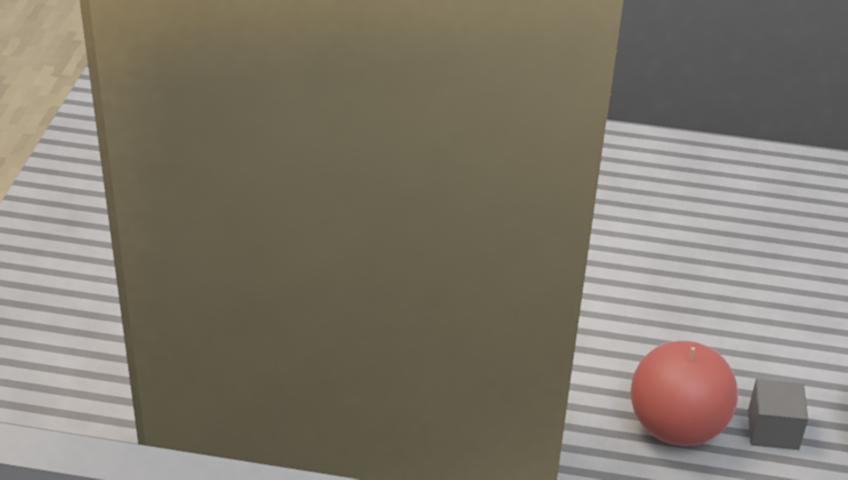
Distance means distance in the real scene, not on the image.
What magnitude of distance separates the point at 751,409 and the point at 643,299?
0.158 metres

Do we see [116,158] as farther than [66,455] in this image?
Yes

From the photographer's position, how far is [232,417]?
843 mm

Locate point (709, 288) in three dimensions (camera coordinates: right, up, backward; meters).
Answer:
(0.250, -0.043, -1.325)

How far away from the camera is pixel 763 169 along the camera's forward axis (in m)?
1.459

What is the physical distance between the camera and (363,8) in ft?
2.232

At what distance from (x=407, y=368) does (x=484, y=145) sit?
6.12 inches

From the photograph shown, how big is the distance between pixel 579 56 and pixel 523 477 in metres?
0.300

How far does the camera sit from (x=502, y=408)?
863 mm

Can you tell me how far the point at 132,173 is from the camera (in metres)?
0.725

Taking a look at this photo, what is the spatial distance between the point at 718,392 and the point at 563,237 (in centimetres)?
40.2

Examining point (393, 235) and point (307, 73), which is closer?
point (307, 73)

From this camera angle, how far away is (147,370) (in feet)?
2.662

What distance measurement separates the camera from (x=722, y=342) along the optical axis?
127.3 centimetres

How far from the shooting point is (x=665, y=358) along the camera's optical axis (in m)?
1.152

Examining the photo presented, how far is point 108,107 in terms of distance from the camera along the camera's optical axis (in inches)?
27.52

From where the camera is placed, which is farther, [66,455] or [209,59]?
[209,59]

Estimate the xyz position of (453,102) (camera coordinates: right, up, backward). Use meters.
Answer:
(0.014, 0.066, -0.720)

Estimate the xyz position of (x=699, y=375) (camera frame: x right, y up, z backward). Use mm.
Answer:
(208, -102, -1138)

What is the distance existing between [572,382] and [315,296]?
48.3cm

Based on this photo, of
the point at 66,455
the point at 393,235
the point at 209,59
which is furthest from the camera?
the point at 393,235

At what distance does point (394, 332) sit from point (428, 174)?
0.355ft

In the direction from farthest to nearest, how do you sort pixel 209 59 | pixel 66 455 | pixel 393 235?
pixel 393 235
pixel 209 59
pixel 66 455
